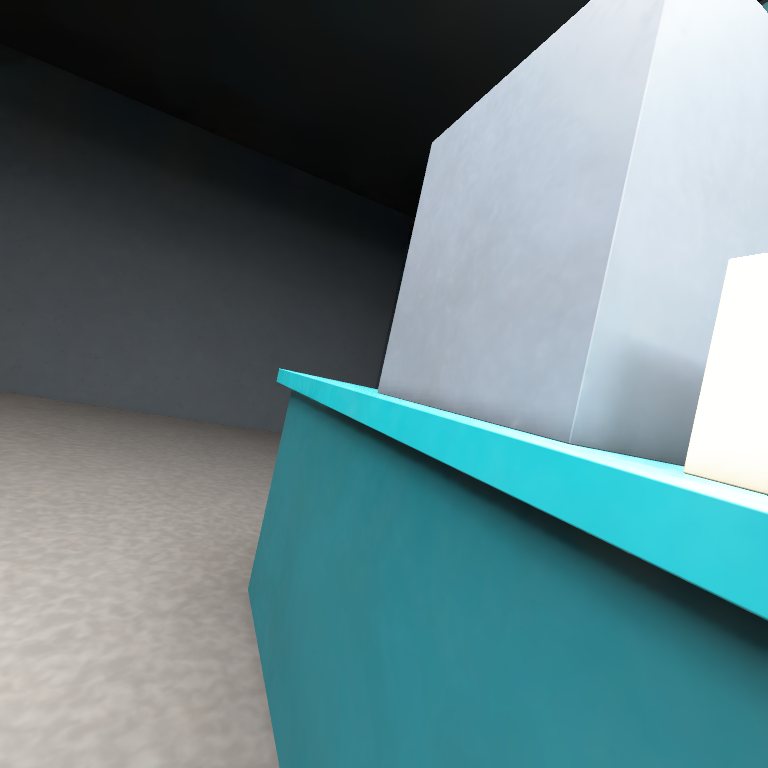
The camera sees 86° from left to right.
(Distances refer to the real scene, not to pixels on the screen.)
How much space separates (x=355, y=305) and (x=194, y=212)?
2.147 m

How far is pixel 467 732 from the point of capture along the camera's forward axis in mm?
407

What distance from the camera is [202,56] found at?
11.254 ft

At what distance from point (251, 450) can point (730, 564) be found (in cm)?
398.2

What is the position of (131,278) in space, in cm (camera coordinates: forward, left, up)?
(441.8, 273.5, 114.3)

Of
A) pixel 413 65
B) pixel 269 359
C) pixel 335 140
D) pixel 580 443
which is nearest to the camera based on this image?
pixel 580 443

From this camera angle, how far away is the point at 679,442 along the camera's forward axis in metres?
0.530

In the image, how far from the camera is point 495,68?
2.907 metres

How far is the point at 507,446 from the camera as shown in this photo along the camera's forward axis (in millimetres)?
366

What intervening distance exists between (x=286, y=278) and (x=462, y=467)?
198.00 inches

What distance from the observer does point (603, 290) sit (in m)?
0.452

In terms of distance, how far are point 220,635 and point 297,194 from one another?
4.929m

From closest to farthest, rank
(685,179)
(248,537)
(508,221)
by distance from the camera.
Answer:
(685,179), (508,221), (248,537)

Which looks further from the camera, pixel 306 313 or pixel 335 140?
pixel 306 313

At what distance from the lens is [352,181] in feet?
16.503

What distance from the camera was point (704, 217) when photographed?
512mm

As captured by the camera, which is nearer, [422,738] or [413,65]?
[422,738]

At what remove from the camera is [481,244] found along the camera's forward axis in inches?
26.91

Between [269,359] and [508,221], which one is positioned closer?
[508,221]

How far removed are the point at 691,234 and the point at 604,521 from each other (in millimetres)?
431

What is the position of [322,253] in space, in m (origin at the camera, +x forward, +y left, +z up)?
(5.226, 0.788, 1.672)

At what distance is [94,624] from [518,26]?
366.1cm

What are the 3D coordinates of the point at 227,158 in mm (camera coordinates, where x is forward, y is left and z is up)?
(4696, 1802, 2596)
